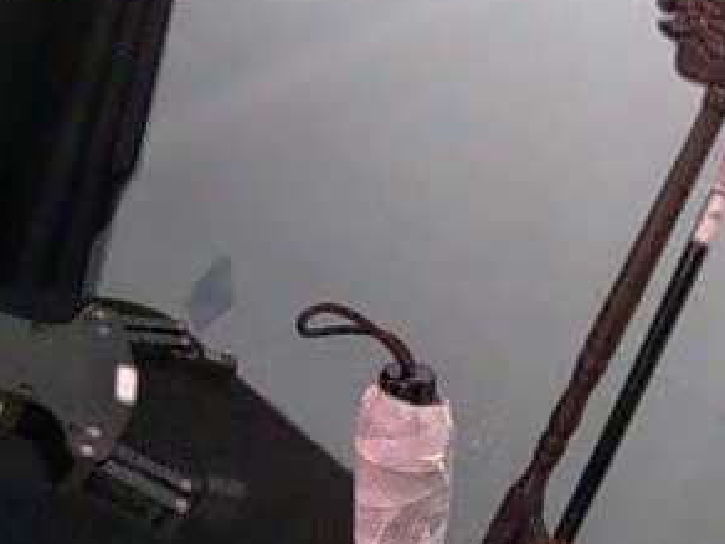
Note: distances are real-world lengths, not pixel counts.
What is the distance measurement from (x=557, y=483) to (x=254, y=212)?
15.36 inches

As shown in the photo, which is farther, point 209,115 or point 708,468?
point 209,115

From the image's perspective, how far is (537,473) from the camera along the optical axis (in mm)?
435

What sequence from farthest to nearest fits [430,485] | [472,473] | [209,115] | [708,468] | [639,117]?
1. [209,115]
2. [472,473]
3. [639,117]
4. [708,468]
5. [430,485]

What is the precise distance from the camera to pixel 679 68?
1.359ft

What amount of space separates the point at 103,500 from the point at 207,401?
0.407m

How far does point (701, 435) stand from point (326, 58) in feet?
1.466

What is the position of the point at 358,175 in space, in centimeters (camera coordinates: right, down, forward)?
(-0.3, -7.7, 78.6)

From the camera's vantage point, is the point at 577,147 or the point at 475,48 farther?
the point at 475,48

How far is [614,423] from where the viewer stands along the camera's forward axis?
1.318 ft

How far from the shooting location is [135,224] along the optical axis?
1033mm

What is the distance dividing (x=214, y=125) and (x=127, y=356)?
0.549m

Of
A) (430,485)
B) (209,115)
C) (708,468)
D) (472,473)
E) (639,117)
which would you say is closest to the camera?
(430,485)

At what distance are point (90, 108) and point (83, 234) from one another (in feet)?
0.457

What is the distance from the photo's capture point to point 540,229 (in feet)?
2.134

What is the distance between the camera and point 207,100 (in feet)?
3.131

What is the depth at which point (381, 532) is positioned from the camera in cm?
13.4

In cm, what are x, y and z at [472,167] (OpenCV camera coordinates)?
(7.8, -7.4, 69.8)

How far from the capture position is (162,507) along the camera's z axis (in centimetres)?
37.9

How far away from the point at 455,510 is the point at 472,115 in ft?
0.914

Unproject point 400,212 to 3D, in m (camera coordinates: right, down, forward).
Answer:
(0.029, -0.045, 0.746)

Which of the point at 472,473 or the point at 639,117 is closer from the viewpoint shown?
the point at 639,117

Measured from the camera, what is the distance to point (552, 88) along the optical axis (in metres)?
0.654
